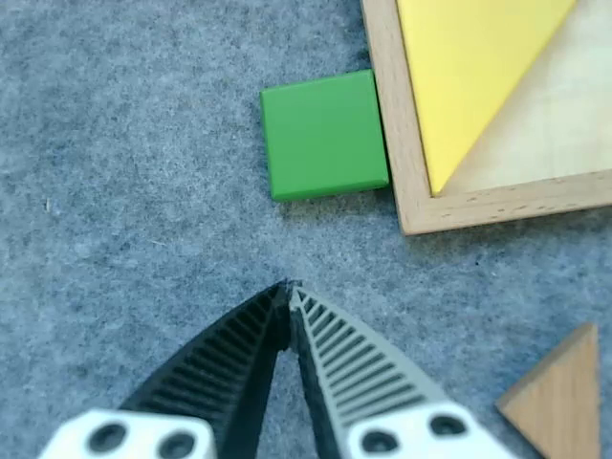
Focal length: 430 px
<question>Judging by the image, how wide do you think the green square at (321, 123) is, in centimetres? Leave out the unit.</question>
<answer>3.3</answer>
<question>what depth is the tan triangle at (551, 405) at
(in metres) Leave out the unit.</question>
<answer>0.114</answer>
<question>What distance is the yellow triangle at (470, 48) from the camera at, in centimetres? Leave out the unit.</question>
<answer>12.1</answer>
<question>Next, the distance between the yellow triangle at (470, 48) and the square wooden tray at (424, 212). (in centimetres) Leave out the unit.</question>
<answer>4.8</answer>
